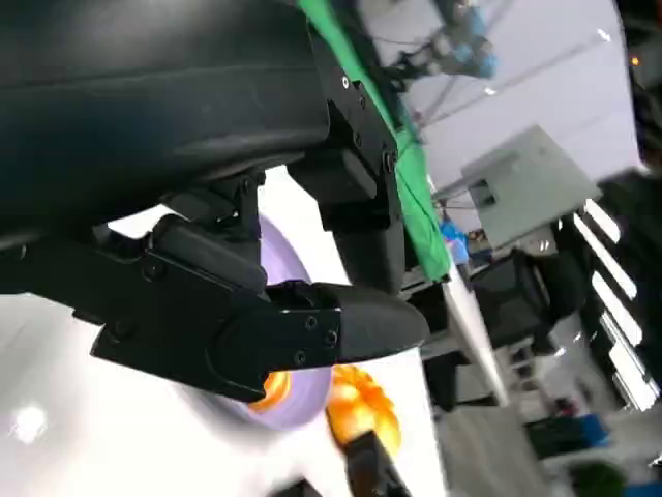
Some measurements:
Prompt: distance from camera to the purple plate at [295, 388]?
A: 383 centimeters
B: 177 centimeters
C: 38 centimeters
D: 82 centimeters
Response: C

Prompt: Distance, the purple plate at [295, 388] to the spot at pixel [511, 195]?
A: 177 centimeters
B: 122 centimeters
C: 85 centimeters
Response: B

Prompt: is the spot at pixel [459, 166] further away than 94 centimeters from cam
A: Yes
B: No
Response: A

